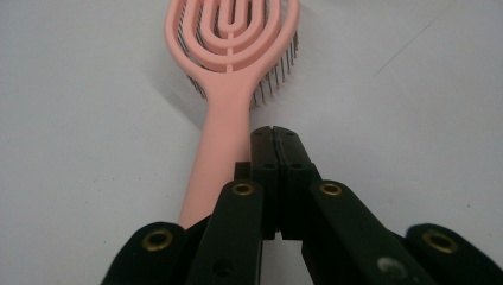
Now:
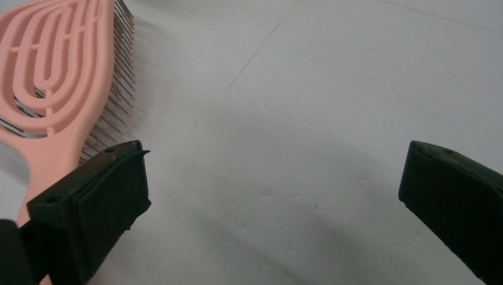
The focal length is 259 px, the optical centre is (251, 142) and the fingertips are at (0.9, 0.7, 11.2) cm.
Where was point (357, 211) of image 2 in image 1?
out of view
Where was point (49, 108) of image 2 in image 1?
[230, 49]
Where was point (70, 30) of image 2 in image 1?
out of view
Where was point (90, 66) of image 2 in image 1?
[277, 19]
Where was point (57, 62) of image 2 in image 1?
[241, 10]
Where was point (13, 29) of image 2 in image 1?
out of view
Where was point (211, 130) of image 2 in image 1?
[358, 106]
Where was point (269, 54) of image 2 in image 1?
[419, 50]
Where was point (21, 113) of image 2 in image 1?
[204, 48]
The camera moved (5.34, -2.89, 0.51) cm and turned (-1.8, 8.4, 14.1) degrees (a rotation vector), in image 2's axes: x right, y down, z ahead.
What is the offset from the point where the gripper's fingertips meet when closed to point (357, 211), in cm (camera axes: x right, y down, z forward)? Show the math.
Match in image 1: out of view, so can't triangulate
Estimated depth ≈ 12.3 cm
Right of the camera = (x − centre x) × depth / focal length = (357 − 251) × 12.3 / 259 = 5.0 cm
Down from the camera = (y − centre y) × depth / focal length = (211 − 142) × 12.3 / 259 = 3.3 cm
Offset = (right, down, depth) − fingertips = (5.0, 3.3, 12.3) − (0.9, 0.7, 11.2) = (4.1, 2.6, 1.1) cm
Between the fingers? no
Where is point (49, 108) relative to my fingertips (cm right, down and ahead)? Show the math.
Match in image 1: (230, 49)
Lens distortion: small
With the camera's turn undone = (230, 49) rotated by (1.8, -8.4, -14.1) degrees = (167, 50)
Parallax in x = 167 − 49 = 118 px
Pixels from centre = 167 − 251 = -84 px
Depth = (focal length × move right − pixels from centre × move ahead) / parallax = (259 × 5.34 − (-84) × 0.51) / 118 = (1383.06 − (-42.84)) / 118 = 1425.9 / 118 = 12.1 cm
Right of the camera = (x − centre x) × depth / focal length = (49 − 251) × 12.1 / 259 = -9.4 cm
Down from the camera = (y − centre y) × depth / focal length = (108 − 142) × 12.1 / 259 = -1.6 cm
Offset = (right, down, depth) − fingertips = (-9.4, -1.6, 12.1) − (0.9, 0.7, 11.2) = (-10.3, -2.3, 0.9) cm
Between the fingers? no
